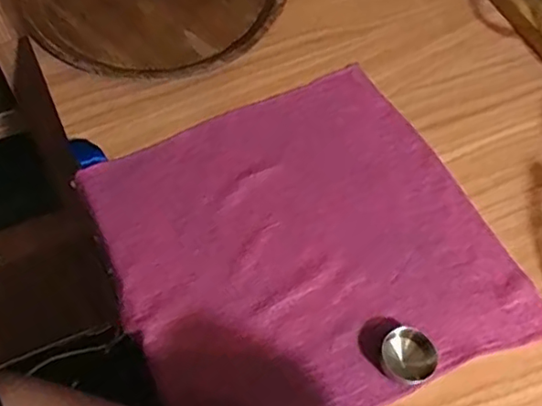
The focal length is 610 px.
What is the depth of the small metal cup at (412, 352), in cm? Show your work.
Edge pixels: (409, 326), (409, 386)
Actual size: about 4.7 cm
Size in the image = 386 - 326 = 60 px
Depth = focal length * actual size / size in the image = 610 * 4.7 / 60 = 47.8 cm
